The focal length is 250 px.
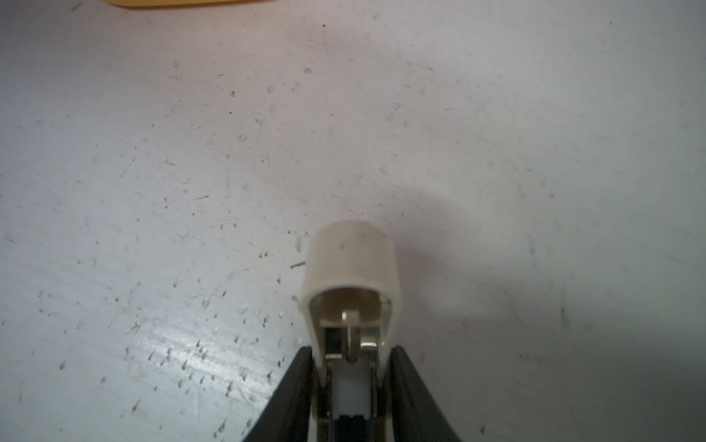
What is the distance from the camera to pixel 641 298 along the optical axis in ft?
0.38

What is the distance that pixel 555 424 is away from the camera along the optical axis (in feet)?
0.34

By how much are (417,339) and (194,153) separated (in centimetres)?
13.6

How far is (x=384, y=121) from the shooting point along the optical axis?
0.424 ft

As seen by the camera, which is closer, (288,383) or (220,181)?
(288,383)

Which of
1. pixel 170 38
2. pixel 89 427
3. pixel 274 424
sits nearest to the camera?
pixel 274 424

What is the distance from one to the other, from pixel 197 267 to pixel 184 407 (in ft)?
0.18

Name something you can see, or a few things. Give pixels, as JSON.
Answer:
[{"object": "stapler", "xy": [351, 263]}]

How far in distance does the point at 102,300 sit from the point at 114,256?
18 millimetres

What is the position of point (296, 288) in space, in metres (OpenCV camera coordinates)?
(-0.025, 0.031, 0.113)

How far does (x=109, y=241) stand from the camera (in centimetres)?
11.7

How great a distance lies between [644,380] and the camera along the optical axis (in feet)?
0.35

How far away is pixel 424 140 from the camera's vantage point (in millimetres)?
128

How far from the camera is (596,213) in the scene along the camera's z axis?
0.12 meters

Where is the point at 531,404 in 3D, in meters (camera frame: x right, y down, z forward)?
(0.077, 0.075, 0.106)

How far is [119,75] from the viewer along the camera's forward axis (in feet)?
0.43

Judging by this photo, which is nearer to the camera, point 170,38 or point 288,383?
point 288,383

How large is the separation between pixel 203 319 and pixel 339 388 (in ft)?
0.23
